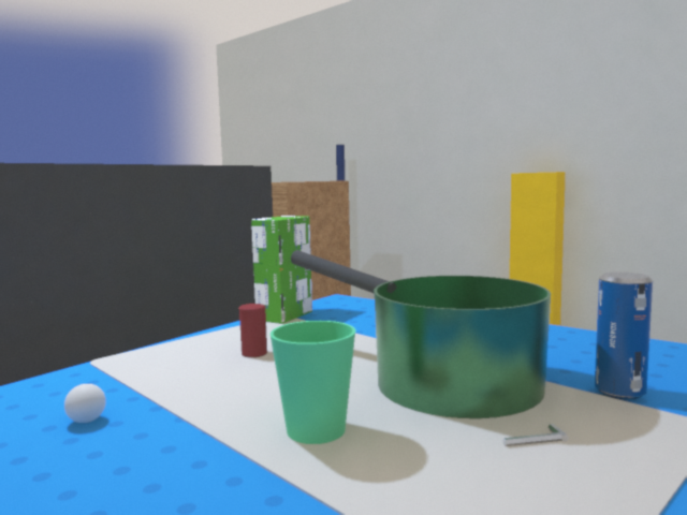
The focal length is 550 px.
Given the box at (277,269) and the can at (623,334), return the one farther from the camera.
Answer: The box is further away.
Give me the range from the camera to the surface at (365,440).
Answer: Estimated at 518 millimeters.
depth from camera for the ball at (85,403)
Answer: About 560 millimeters.
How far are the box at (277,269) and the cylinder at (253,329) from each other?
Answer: 193 millimeters or so.
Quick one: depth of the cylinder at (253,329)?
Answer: That's 765 millimeters.
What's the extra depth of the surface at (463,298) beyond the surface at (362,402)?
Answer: About 129 millimeters further away.
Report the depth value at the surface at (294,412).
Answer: Maybe 510 millimeters.
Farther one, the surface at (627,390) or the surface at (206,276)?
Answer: Farther: the surface at (206,276)
